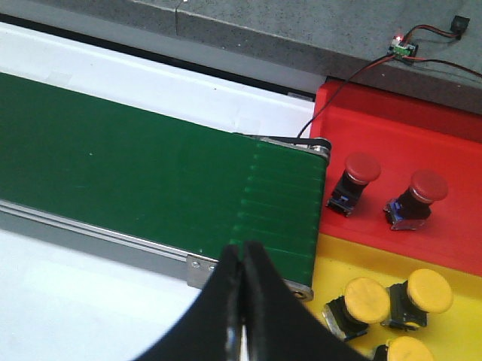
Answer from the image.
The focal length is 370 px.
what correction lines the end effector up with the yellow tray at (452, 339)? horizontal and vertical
20.7 centimetres to the right and 21.4 centimetres down should do it.
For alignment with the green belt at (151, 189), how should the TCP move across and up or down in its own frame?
Aligning the claw with the green belt at (151, 189) in the gripper's frame takes 8.8 centimetres to the left and 6.9 centimetres down.
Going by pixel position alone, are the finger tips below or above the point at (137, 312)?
The finger tips appear above the point at (137, 312) in the photo.
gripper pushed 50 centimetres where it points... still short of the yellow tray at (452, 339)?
no
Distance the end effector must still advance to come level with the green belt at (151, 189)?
22.8 centimetres more.
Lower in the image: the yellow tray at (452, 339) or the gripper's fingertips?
In the image, the yellow tray at (452, 339) appears lower than the gripper's fingertips.
